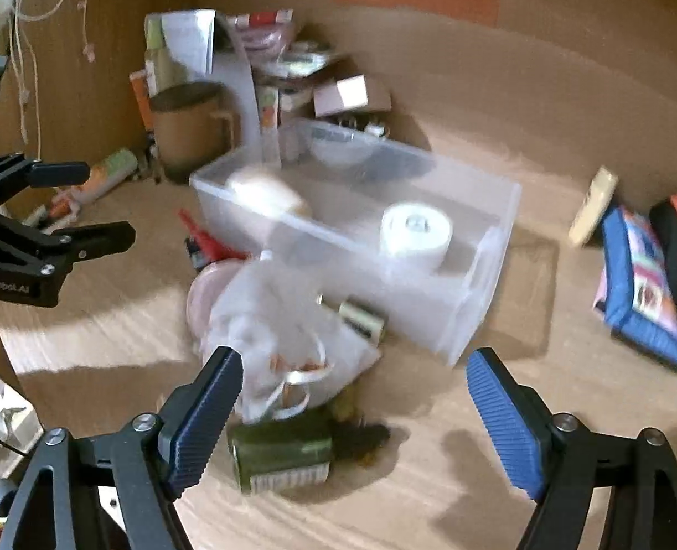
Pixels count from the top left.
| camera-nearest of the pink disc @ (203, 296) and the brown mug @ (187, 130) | pink disc |
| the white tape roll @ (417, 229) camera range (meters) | 0.294 |
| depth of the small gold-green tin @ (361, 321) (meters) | 0.240 |
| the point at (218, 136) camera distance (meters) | 0.375 |
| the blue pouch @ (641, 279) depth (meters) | 0.216 |
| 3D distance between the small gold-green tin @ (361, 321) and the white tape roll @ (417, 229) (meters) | 0.104 |
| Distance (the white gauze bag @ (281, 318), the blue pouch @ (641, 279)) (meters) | 0.302 |
